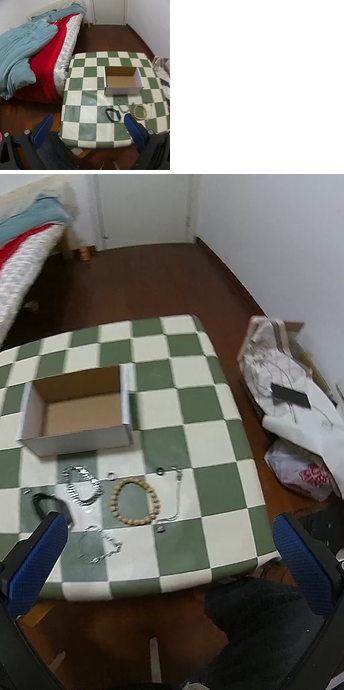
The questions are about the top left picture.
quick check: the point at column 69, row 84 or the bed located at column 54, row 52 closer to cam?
The point at column 69, row 84.
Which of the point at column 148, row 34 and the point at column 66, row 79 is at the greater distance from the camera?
The point at column 148, row 34.
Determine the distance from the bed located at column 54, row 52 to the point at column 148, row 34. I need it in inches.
61.4 inches.
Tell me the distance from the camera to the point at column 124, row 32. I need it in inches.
62.8 inches.
